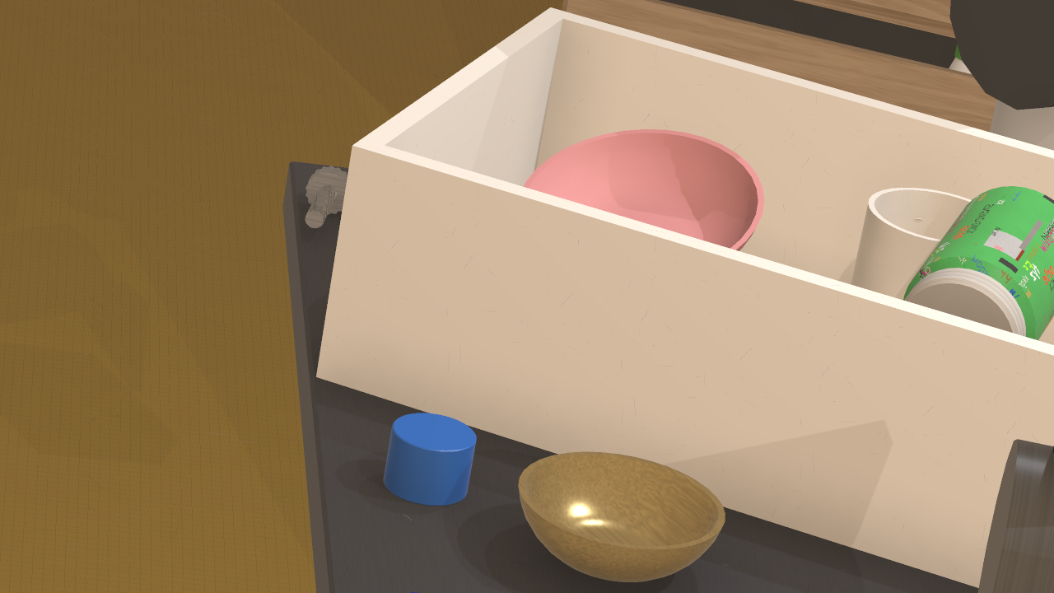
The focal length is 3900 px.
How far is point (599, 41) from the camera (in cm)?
202.7
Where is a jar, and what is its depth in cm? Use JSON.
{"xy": [995, 263], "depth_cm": 177.4}
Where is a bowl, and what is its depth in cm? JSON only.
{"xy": [618, 515], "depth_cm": 176.0}
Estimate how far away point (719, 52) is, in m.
3.766
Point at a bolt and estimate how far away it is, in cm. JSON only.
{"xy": [324, 194], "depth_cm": 203.1}
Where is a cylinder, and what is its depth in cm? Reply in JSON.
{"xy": [429, 459], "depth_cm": 174.6}
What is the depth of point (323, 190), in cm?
203.6
